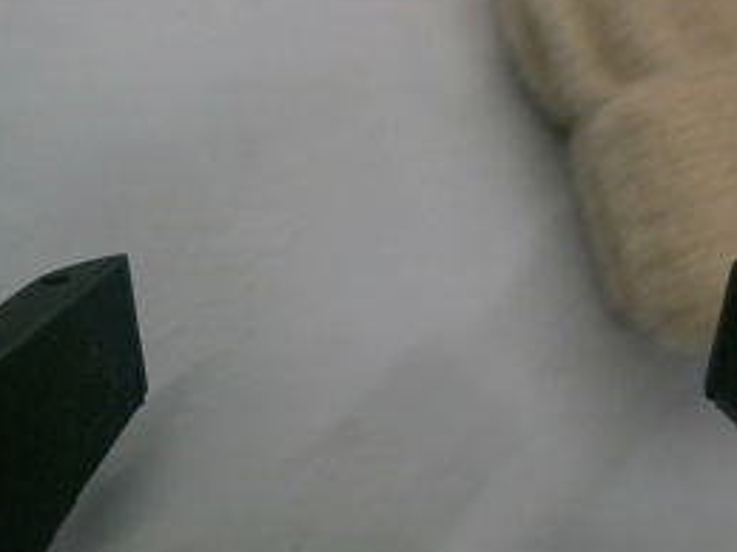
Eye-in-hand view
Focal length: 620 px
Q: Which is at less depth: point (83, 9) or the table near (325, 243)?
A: table near (325, 243)
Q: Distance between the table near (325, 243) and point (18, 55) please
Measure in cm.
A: 9
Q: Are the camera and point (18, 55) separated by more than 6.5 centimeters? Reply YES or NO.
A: YES.
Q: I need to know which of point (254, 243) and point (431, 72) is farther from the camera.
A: point (431, 72)
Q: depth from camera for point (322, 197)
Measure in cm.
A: 14
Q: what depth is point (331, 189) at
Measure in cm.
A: 14
